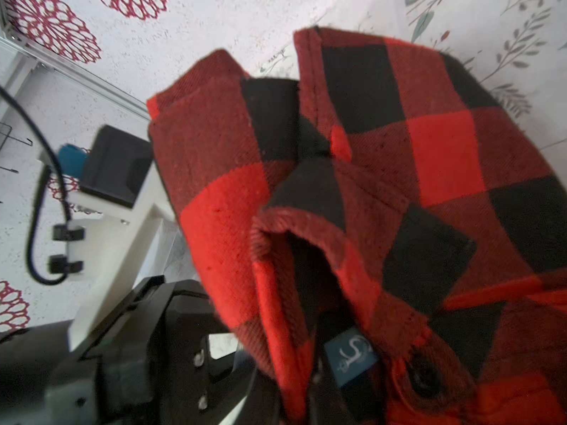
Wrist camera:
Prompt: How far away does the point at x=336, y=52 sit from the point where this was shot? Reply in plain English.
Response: 0.105 m.

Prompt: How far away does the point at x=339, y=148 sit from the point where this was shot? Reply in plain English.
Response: 0.093 m.

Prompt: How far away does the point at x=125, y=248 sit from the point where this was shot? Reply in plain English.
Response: 0.113 m.

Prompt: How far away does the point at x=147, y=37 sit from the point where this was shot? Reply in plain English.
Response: 0.514 m.

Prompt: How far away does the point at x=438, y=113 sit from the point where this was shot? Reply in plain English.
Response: 0.116 m.

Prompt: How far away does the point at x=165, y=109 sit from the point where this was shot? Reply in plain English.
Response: 0.087 m.

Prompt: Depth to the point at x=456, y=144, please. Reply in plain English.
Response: Around 0.115 m.

